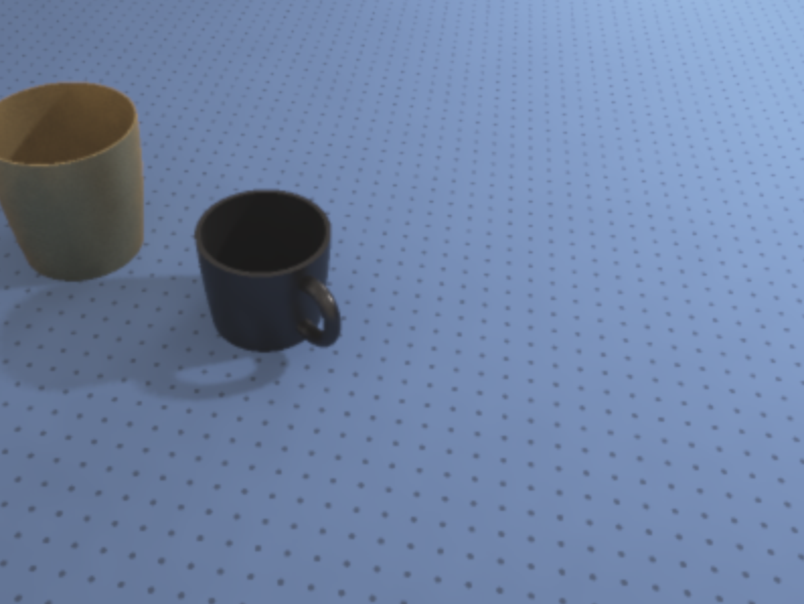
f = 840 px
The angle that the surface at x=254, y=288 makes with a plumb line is 2°.
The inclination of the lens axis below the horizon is 44°.
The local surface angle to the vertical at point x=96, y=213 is 4°.
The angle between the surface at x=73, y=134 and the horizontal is 86°.
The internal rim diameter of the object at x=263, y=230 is 71 millimeters.
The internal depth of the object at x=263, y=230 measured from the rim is 56 millimeters.
